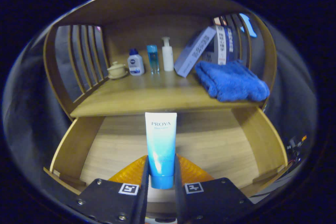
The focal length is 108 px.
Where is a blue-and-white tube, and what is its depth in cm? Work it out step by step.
Pixel: (160, 141)
Edges: (147, 150), (175, 151)
Size in the image = √((175 − 147)² + (151 − 150)²) = 28 px
True size ≈ 3.3 cm
Depth = focal length × true size ÷ size in the image = 108 × 3.3 ÷ 28 = 12.7 cm
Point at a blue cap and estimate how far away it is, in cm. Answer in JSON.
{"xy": [133, 52], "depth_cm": 33.4}
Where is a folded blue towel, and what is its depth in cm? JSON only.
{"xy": [232, 80], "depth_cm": 18.0}
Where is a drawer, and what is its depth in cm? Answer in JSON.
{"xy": [74, 148], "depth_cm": 20.6}
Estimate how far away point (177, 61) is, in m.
0.400
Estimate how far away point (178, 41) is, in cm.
36.7
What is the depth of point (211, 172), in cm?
20.5
